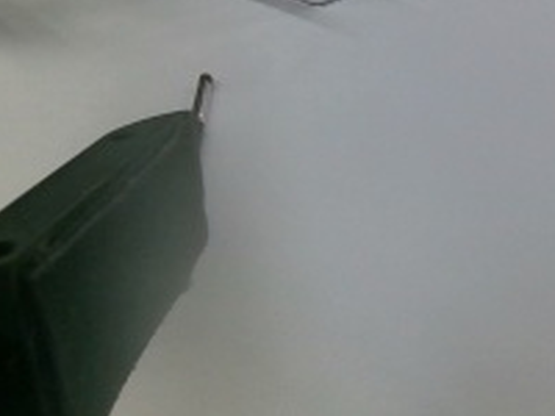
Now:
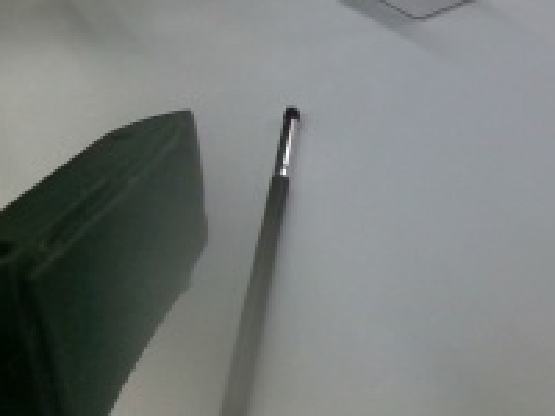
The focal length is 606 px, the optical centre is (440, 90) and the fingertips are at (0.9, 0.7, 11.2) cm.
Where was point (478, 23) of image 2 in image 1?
[375, 7]
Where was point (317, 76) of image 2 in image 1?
[231, 58]
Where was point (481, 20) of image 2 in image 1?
[377, 5]
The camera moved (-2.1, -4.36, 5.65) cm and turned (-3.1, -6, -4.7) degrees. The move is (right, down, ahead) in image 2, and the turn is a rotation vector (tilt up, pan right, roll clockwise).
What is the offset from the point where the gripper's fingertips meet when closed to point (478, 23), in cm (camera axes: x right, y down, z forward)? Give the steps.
In image 1: (375, 7)
Lens distortion: small
Without the rotation = (375, 7) rotated by (3.1, 6, 4.7) degrees = (447, -29)
Disparity in y = -29 - 23 = -52 px
Pixels from centre = -29 - 90 = -119 px
Depth = (focal length * move down - pixels from centre * move ahead) / disparity = (606 * (-4.36) - (-119) * 5.65) / (-52) = (-2642.16 - (-672.35)) / (-52) = -1969.81 / (-52) = 37.9 cm
Right of the camera = (x - centre x) * depth / focal length = (478 - 440) * 37.9 / 606 = 2.4 cm
Down from the camera = (y - centre y) * depth / focal length = (23 - 90) * 37.9 / 606 = -4.2 cm
From the fingertips = (right, down, depth) - fingertips = (2.4, -4.2, 37.9) - (0.9, 0.7, 11.2) = (1.5, -4.9, 26.7) cm
Would closing now pinch that exact spot? no
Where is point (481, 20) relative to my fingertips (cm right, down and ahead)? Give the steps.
In image 1: (377, 5)
Lens distortion: small
Without the rotation = (377, 5) rotated by (3.1, 6, 4.7) degrees = (449, -31)
Disparity in y = -31 - 20 = -51 px
Pixels from centre = -31 - 90 = -121 px
Depth = (focal length * move down - pixels from centre * move ahead) / disparity = (606 * (-4.36) - (-121) * 5.65) / (-51) = (-2642.16 - (-683.65)) / (-51) = -1958.51 / (-51) = 38.4 cm
Right of the camera = (x - centre x) * depth / focal length = (481 - 440) * 38.4 / 606 = 2.6 cm
Down from the camera = (y - centre y) * depth / focal length = (20 - 90) * 38.4 / 606 = -4.4 cm
From the fingertips = (right, down, depth) - fingertips = (2.6, -4.4, 38.4) - (0.9, 0.7, 11.2) = (1.7, -5.1, 27.2) cm
Would closing now pinch that exact spot? no
